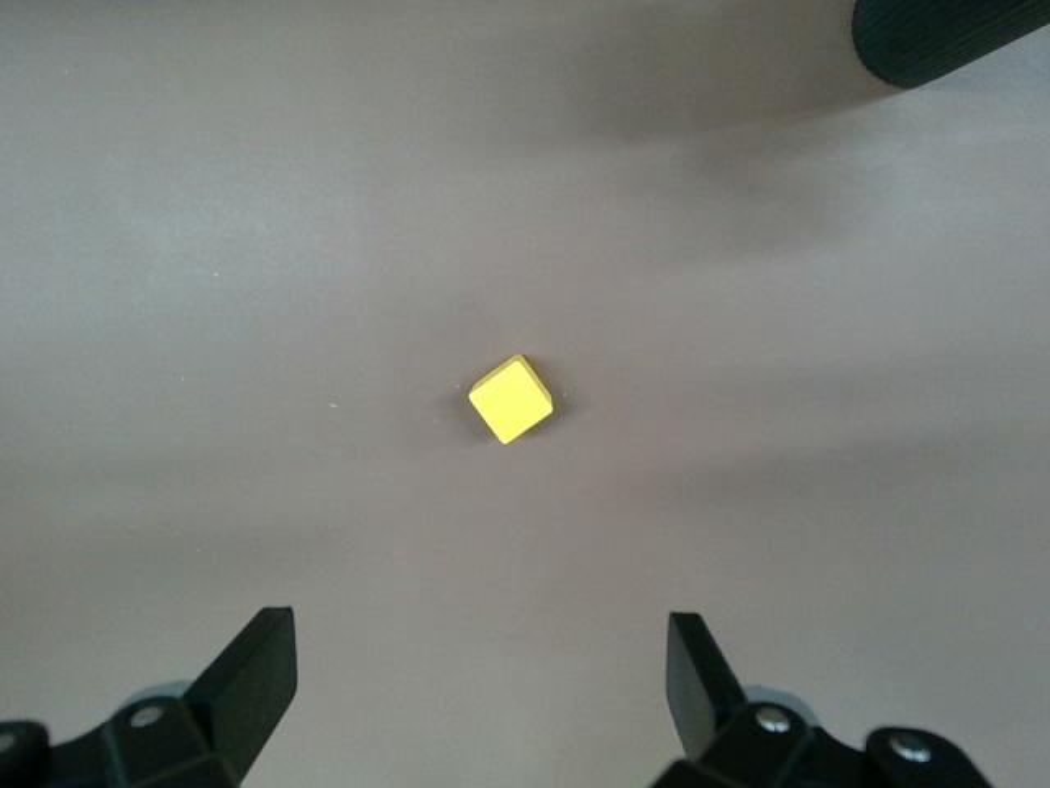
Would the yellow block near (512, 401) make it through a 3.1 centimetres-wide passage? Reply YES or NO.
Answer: NO.
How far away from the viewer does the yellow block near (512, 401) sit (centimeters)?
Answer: 49.0
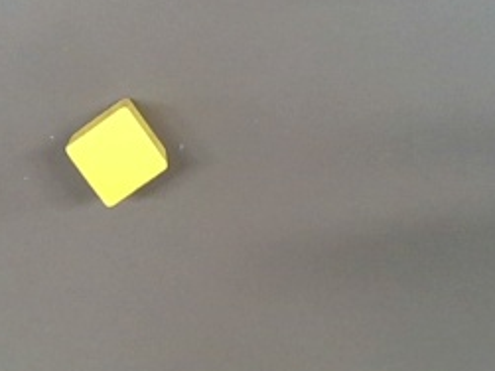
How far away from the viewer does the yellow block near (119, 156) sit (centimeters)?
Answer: 48.8
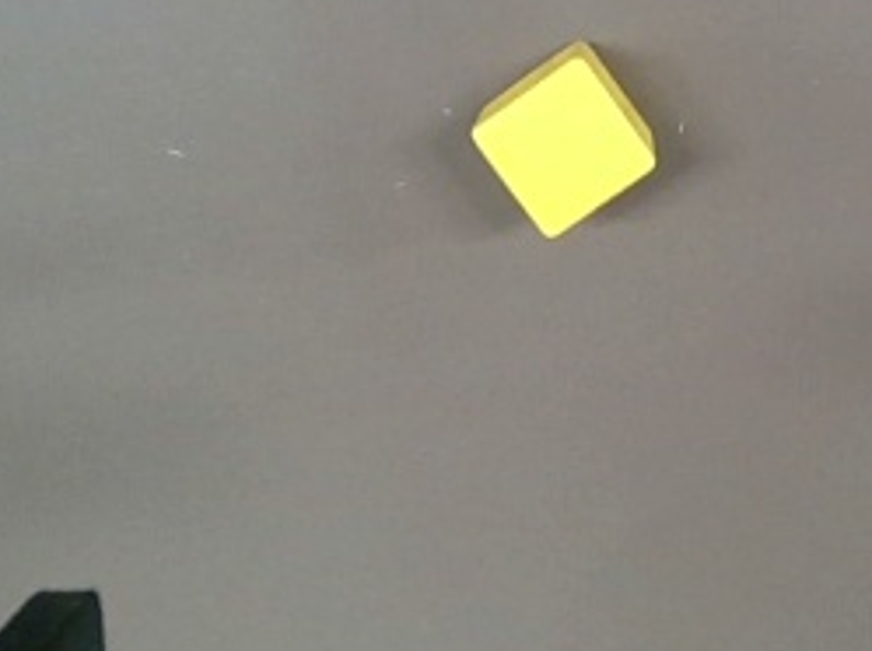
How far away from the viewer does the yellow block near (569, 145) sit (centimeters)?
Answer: 48.1
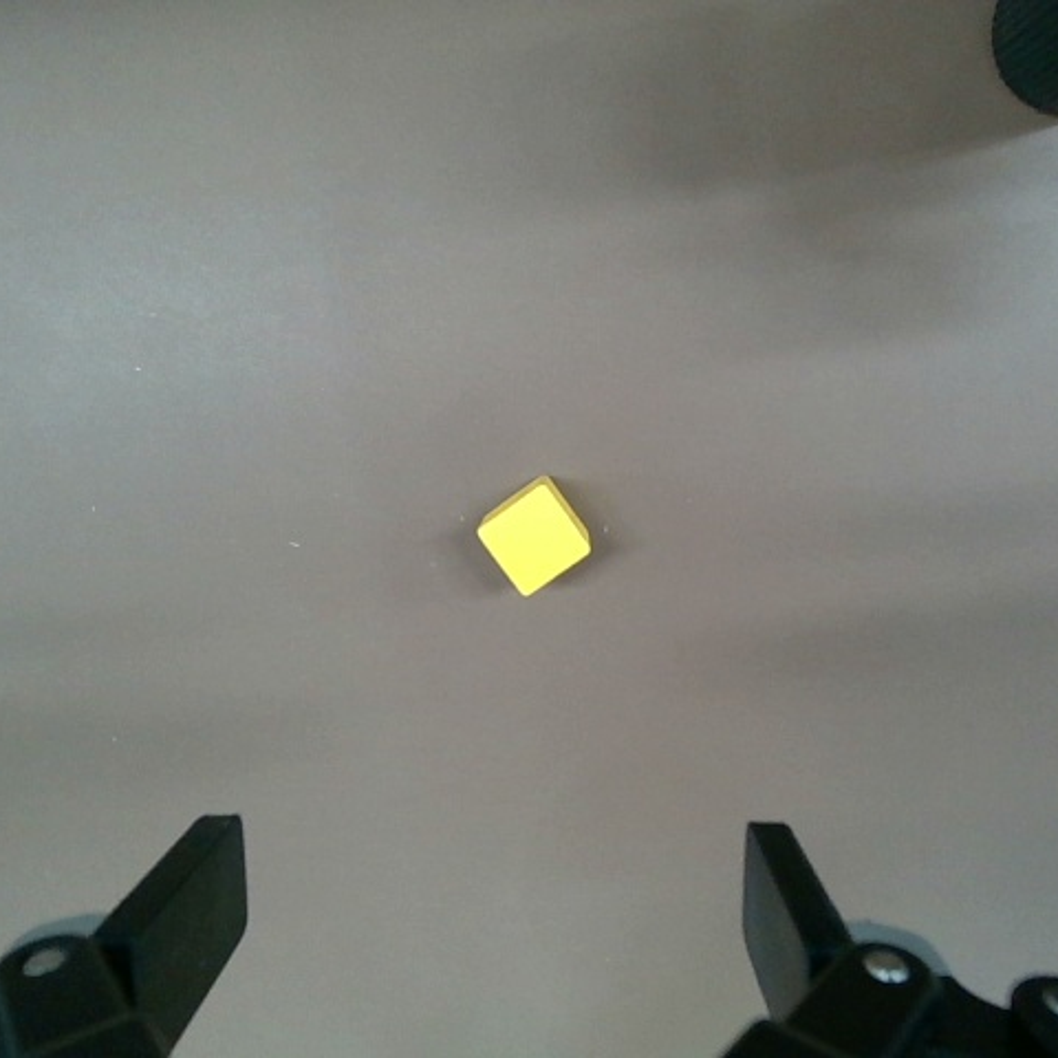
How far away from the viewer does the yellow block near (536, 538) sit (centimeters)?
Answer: 49.0
